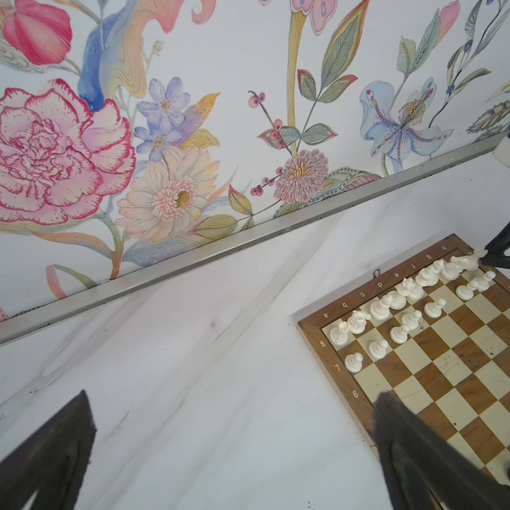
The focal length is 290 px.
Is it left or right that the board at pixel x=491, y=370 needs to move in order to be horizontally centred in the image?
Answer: Left
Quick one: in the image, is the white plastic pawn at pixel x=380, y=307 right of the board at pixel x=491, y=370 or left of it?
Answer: Left
